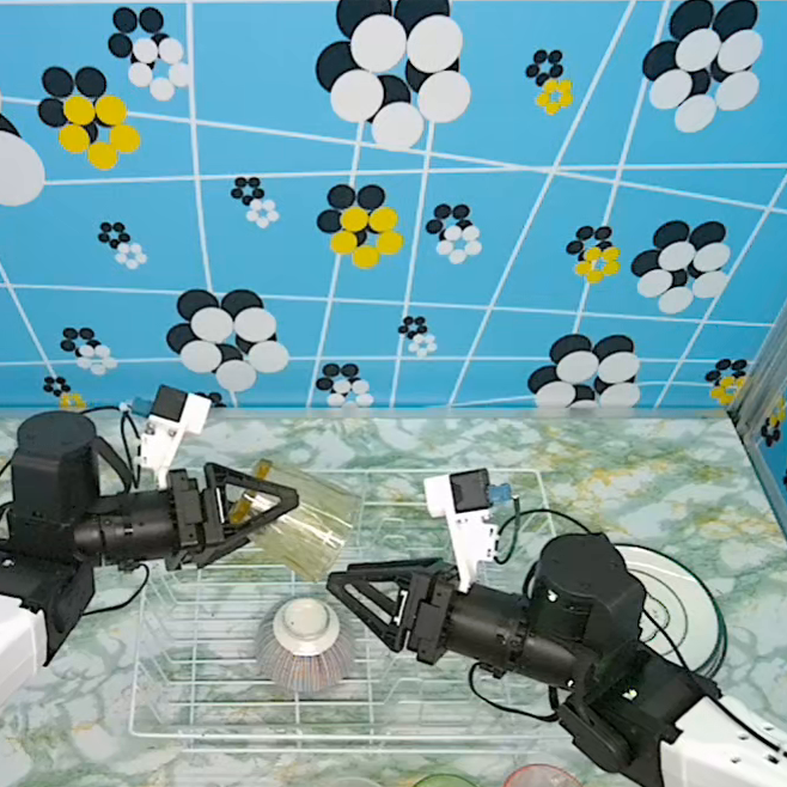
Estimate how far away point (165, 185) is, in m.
1.010
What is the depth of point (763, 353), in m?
1.176
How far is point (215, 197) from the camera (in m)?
1.024
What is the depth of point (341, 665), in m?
0.926
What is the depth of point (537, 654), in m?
0.641
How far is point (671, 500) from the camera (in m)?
1.130
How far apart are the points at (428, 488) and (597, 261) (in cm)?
56.8
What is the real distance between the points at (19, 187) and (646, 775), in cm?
87.0
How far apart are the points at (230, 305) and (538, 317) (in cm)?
40.4
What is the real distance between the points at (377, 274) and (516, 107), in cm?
24.7
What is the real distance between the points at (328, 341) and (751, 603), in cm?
60.9
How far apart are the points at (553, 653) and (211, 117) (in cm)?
66.7
